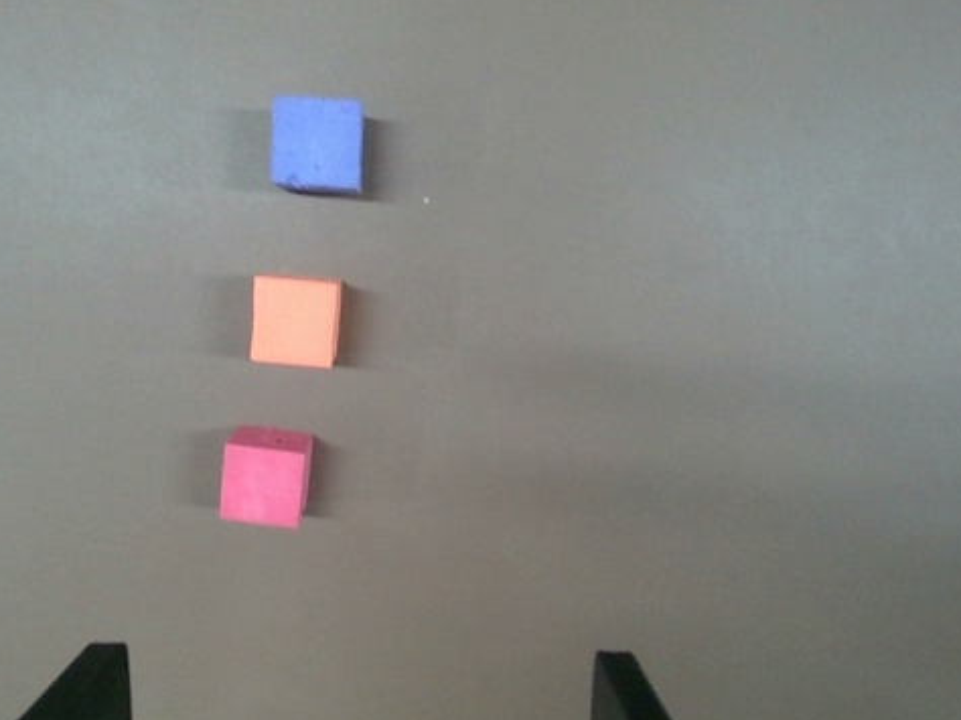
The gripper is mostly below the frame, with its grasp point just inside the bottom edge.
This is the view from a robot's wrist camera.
[INFO] the orange block distance (gripper tips): 42.0 cm
